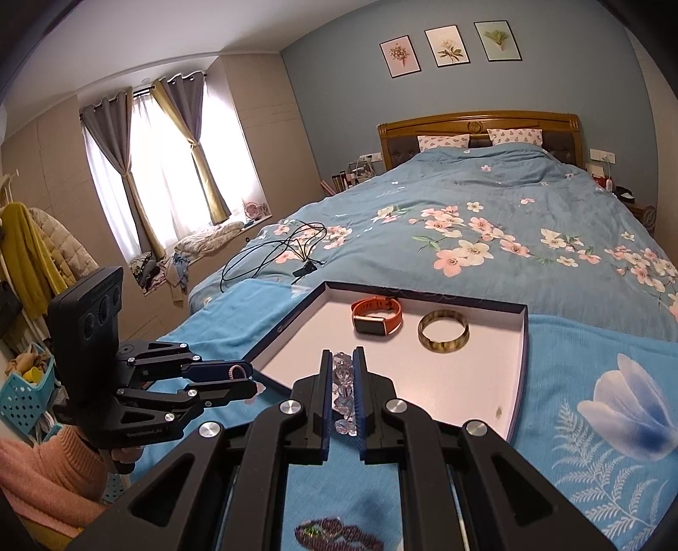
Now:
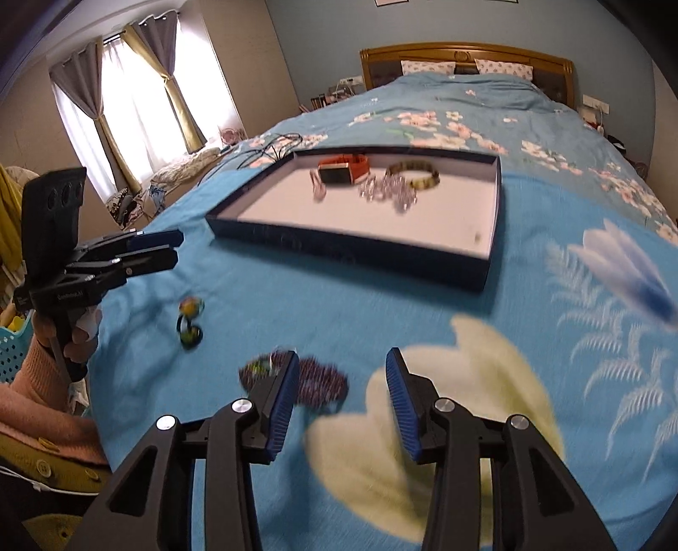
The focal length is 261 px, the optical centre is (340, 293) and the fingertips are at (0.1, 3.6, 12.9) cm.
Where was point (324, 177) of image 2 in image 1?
[359, 327]
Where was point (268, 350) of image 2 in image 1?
[319, 517]
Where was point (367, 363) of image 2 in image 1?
[399, 532]
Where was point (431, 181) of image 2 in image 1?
[461, 339]
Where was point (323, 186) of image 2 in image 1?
[358, 336]
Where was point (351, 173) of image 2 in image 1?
[386, 326]
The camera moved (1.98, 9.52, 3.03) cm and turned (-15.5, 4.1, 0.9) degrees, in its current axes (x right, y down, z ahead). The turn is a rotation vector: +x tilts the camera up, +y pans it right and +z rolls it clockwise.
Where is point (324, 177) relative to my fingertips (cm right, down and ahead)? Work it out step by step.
In image 1: (359, 327)
Lens distortion: too large to triangulate
Depth by eye ≈ 29.8 cm
Right of the camera ≈ -1.9 cm
Down from the camera ≈ -14.3 cm
From the fingertips = (right, down, depth) − fingertips = (-1.9, -14.3, 29.8) − (0.1, 3.6, 12.9) = (-2.0, -17.9, 16.9) cm
Is that point where the fingertips would close? no
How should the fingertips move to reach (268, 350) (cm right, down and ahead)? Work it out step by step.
In image 1: (319, 517)
Lens distortion: too large to triangulate
Depth by eye ≈ 16.5 cm
Right of the camera ≈ -4.7 cm
Down from the camera ≈ 3.7 cm
From the fingertips = (right, down, depth) − fingertips = (-4.7, 3.7, 16.5) − (0.1, 3.6, 12.9) = (-4.8, 0.1, 3.6) cm
Is that point where the fingertips would close? no
